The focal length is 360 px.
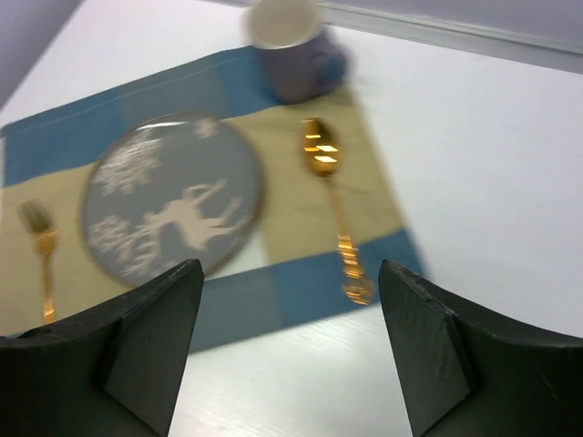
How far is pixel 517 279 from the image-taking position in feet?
1.089

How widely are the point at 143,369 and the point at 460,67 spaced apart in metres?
0.463

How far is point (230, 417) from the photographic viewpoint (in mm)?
328

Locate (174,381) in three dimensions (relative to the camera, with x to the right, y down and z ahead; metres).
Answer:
(-0.037, 0.054, 0.117)

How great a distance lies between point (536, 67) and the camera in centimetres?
40.8

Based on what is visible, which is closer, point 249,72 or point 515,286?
point 515,286

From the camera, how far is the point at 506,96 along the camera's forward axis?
0.401m

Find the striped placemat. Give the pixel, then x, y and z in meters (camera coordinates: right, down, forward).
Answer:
[287, 237], at (-0.001, 0.021, 0.377)

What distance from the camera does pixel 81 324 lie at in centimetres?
7.9

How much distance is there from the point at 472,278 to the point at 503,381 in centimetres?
31.1

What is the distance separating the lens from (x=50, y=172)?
0.458m

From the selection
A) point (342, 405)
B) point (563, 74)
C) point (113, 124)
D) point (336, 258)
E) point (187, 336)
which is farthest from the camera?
point (113, 124)

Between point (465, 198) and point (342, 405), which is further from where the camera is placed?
point (465, 198)

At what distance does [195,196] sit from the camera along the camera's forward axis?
40.8 centimetres

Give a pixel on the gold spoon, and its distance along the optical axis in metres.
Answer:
[337,218], 0.376 metres

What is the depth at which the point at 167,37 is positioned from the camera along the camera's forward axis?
1.701ft

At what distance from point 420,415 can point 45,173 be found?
1.688 feet

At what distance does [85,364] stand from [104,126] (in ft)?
1.567

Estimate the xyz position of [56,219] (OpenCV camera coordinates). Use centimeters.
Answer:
(-28.0, 0.3, 43.0)
